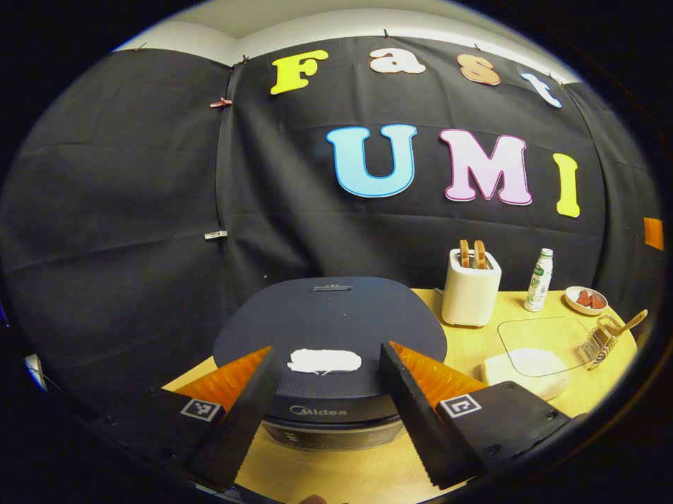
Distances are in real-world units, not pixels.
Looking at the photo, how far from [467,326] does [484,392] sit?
51.1cm

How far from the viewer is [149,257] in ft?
1.880

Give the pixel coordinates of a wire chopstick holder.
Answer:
(601, 341)

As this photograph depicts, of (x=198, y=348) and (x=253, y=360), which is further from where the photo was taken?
(x=198, y=348)

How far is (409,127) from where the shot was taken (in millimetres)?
660

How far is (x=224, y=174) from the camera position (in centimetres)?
84.2

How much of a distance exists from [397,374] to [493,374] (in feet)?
1.077

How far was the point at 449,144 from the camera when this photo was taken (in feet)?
2.104

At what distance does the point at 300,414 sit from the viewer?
12.5 cm

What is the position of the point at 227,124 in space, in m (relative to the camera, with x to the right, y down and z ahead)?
(-0.496, -0.676, 0.789)

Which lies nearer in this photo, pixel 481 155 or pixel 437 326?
pixel 437 326

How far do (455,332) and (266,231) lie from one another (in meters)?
0.790

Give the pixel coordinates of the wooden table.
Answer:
[383,462]

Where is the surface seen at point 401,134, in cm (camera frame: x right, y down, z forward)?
(23.4, -47.7, 67.5)

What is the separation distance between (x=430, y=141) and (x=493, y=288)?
0.593 metres

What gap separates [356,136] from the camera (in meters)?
0.717

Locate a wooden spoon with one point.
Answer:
[630,323]

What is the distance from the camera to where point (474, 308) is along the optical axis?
44.4 cm

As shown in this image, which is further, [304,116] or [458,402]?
[304,116]

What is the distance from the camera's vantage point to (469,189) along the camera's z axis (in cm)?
66.8

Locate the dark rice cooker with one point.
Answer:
[331, 315]
